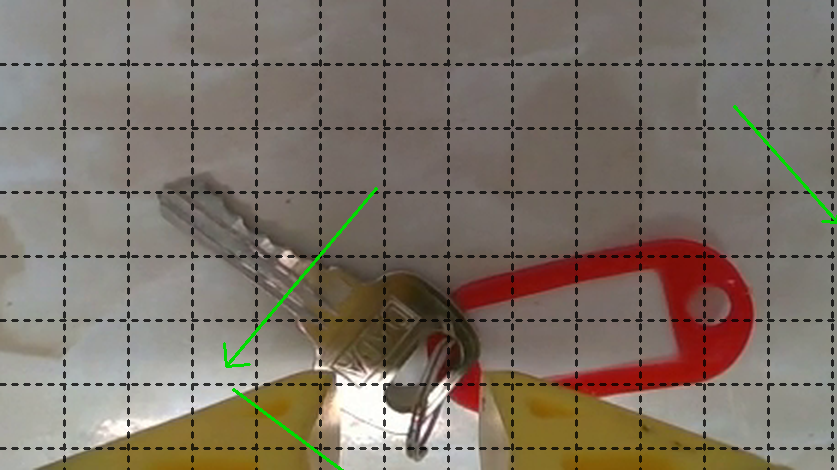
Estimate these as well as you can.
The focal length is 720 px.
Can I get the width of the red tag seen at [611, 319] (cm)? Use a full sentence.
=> In reality, the red tag seen at [611, 319] is 2.3 cm wide.
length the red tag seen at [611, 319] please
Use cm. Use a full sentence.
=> The object referred to as the red tag seen at [611, 319] is roughly 4.2 cm long.
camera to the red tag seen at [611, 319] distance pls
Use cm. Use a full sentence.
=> The camera's distance to the red tag seen at [611, 319] comes out to 11.1 cm.
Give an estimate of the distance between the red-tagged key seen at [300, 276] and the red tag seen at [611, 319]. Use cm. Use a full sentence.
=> The distance separating the red-tagged key seen at [300, 276] and the red tag seen at [611, 319] is roughly 4.9 cm.
